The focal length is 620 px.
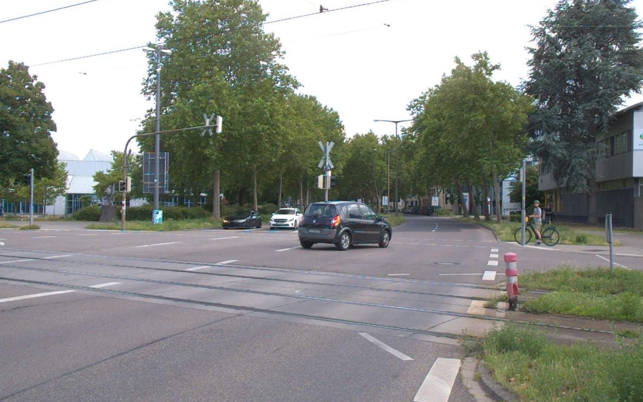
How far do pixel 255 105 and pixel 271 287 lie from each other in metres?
35.7

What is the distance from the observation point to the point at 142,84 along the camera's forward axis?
53.0 metres

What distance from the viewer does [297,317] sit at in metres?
8.44

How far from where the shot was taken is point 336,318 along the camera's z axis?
8.43m

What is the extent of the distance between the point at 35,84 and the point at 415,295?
52880 mm

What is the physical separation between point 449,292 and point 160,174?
3401 cm

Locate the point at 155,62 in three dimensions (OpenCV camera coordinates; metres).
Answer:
(-11.22, -8.91, 41.91)

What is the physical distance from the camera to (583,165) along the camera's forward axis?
149ft

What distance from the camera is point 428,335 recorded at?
7261mm

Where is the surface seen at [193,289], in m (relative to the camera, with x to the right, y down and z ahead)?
(-2.27, 1.51, 11.09)

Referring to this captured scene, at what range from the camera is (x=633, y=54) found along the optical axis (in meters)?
45.5

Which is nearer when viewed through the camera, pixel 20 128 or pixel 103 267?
pixel 103 267

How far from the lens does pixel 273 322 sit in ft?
26.3

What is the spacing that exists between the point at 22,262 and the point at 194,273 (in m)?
5.34

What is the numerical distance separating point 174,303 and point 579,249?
18.0 m

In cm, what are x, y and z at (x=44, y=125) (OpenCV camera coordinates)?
(-2433, -633, 5487)

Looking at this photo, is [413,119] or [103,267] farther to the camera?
[413,119]

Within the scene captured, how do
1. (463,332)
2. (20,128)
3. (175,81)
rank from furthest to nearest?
(20,128)
(175,81)
(463,332)

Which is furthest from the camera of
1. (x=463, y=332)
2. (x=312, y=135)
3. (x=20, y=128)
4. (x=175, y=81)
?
(x=312, y=135)

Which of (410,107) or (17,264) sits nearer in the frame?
(17,264)

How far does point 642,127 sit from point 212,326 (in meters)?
45.5

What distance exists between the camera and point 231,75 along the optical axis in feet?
176

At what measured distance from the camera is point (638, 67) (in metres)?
45.7
